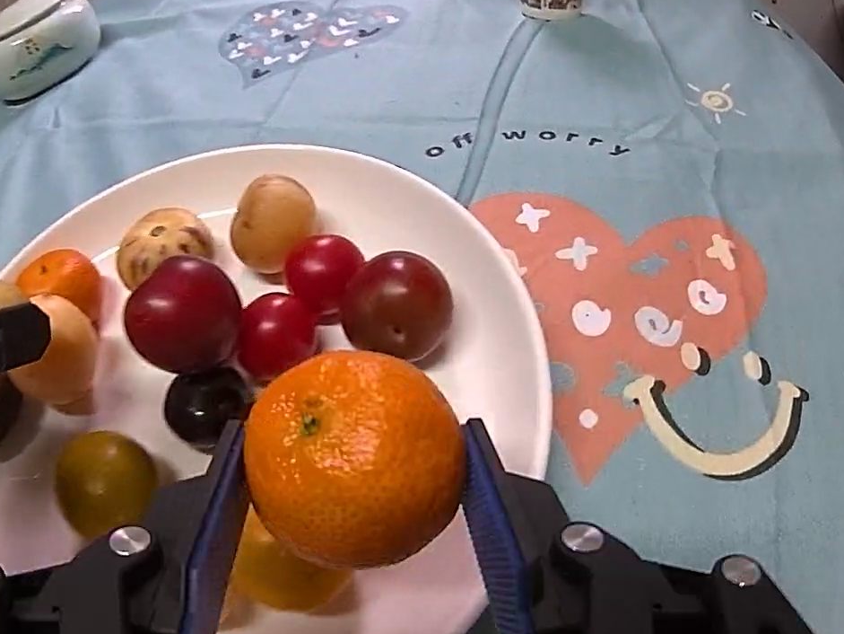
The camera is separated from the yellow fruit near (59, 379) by nineteen centimetres.
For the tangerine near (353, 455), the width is four centimetres.
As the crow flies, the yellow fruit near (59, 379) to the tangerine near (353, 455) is fifteen centimetres.
